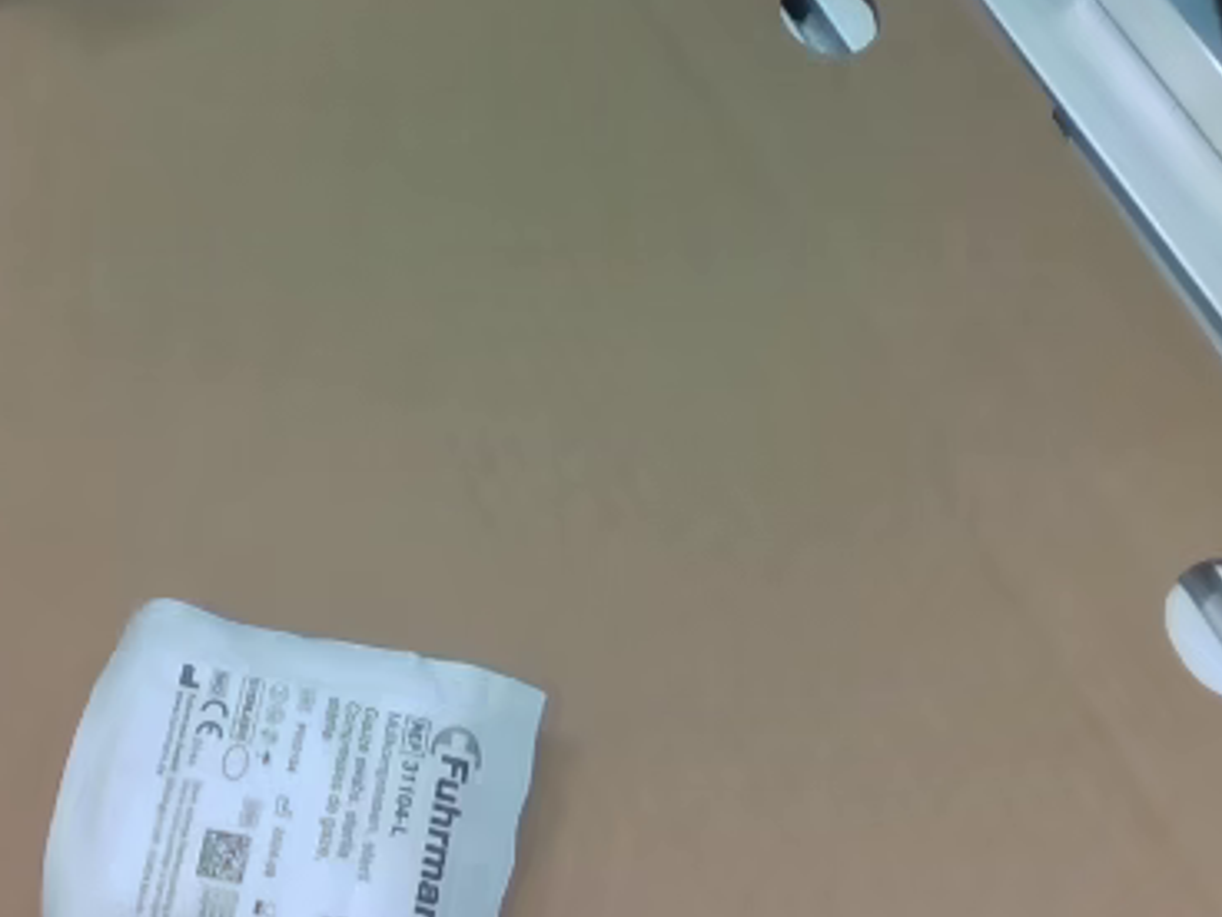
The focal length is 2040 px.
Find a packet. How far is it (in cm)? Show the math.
Location: (300, 795)
Edge pixels: (60, 774), (512, 865)
Apparent span = sqrt((512 - 60)^2 + (865 - 774)^2) = 461 px
Real span ≈ 8.6 cm
Depth = focal length * real span / apparent span = 2040 * 8.6 / 461 = 38.1 cm
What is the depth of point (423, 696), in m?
0.391
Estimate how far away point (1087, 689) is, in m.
0.432
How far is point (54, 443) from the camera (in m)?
0.438
